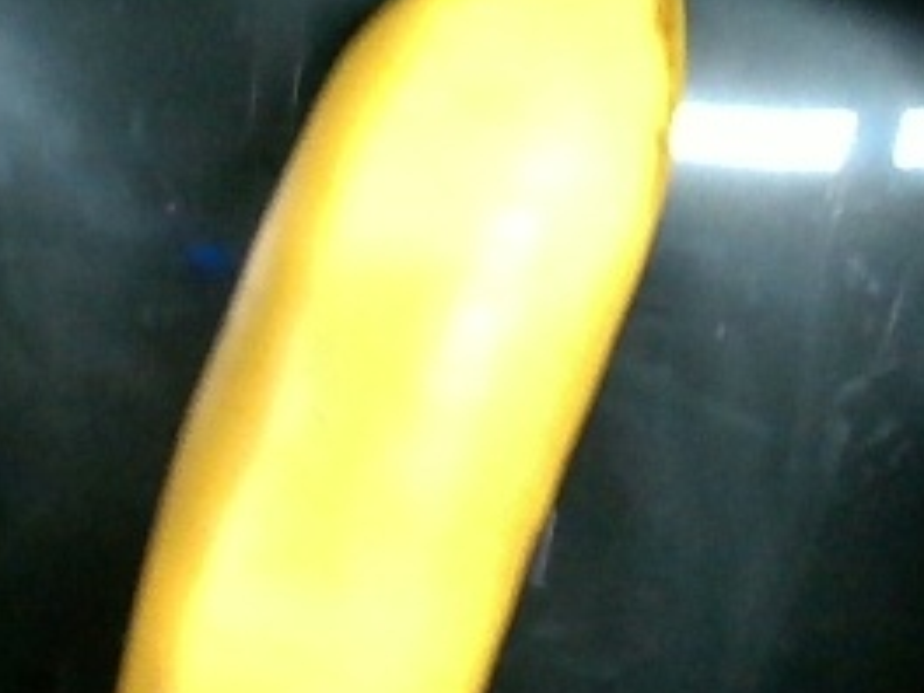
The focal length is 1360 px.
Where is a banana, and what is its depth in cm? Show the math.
Pixel: (456, 232)
Opposite edges: (161, 499), (516, 593)
Size in the image = √((516 − 161)² + (593 − 499)²) = 367 px
Actual size ≈ 3.5 cm
Depth = focal length × actual size / size in the image = 1360 × 3.5 / 367 = 13.0 cm
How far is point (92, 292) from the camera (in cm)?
15.7
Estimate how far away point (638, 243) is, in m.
0.125
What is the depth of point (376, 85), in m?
0.123
